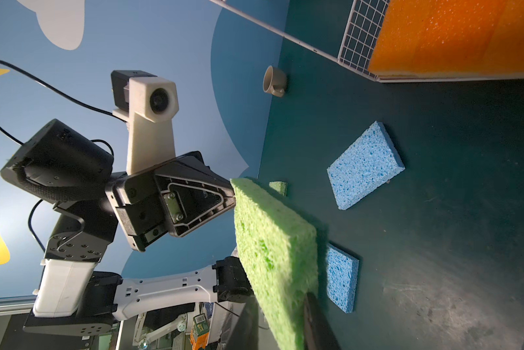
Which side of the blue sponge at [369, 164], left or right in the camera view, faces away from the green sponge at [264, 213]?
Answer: right
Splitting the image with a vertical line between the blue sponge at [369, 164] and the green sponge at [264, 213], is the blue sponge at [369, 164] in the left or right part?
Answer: right
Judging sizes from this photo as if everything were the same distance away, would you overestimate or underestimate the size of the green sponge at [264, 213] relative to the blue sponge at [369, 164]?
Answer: overestimate
